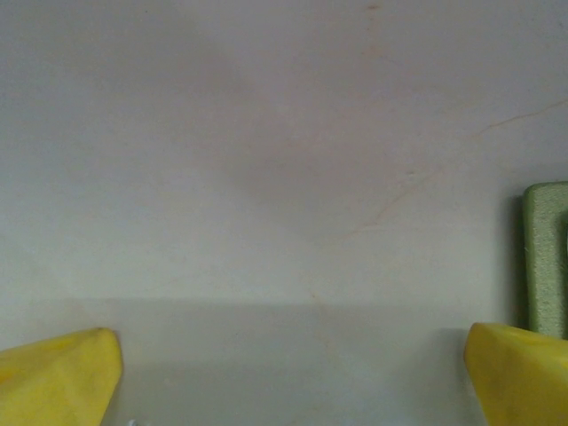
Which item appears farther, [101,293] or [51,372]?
[101,293]

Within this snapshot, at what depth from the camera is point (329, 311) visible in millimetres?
96

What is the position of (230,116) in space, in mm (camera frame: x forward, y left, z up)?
(92, 14, 25)

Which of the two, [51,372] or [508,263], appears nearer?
[51,372]

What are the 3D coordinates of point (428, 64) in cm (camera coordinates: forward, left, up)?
(9.4, -3.9, 4.0)

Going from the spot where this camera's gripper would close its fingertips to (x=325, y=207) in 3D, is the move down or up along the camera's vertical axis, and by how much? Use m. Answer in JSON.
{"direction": "up", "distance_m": 0.036}

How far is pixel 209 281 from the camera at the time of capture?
9.4 cm

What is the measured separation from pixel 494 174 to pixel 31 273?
0.128 meters

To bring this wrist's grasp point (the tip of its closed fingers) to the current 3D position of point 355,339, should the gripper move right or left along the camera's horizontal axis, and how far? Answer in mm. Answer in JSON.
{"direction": "right", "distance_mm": 18}

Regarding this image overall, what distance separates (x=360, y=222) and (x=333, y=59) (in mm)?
44

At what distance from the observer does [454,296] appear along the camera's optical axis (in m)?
0.097

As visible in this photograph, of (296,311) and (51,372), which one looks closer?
(51,372)

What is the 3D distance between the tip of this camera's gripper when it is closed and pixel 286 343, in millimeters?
3

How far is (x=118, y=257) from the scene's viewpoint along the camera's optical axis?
3.64 inches

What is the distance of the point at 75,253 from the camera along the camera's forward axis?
0.302 ft

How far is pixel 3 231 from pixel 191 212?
0.049 meters

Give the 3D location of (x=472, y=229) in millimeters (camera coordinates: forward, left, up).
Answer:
(96, -52, -5)

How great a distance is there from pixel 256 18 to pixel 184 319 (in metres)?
0.082

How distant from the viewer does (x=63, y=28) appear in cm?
8.9

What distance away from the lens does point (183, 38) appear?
9.1 cm

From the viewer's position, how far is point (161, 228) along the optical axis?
9.3 centimetres

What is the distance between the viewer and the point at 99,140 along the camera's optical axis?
0.298 ft

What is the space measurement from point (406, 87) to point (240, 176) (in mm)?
51

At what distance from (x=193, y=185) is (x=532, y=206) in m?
0.092

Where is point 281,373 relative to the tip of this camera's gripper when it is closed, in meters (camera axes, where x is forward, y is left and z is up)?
(0.003, 0.002, -0.010)
